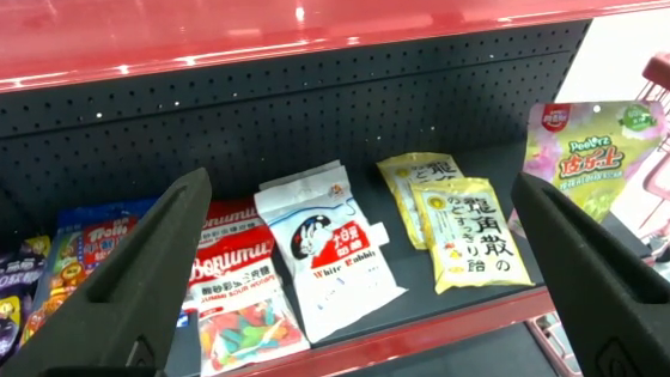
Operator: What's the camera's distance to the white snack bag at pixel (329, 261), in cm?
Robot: I'd estimate 50.4 centimetres.
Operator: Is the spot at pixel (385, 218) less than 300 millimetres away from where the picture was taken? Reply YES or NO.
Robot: NO.
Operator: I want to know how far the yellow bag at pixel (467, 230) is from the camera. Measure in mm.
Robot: It's about 553 millimetres away.
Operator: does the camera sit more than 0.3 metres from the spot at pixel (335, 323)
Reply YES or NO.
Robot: YES.
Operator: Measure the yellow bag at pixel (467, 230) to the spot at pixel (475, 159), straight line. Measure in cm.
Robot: I'd say 19.7 centimetres.
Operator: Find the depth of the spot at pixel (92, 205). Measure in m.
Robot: The spot at pixel (92, 205) sits about 0.575 metres away.
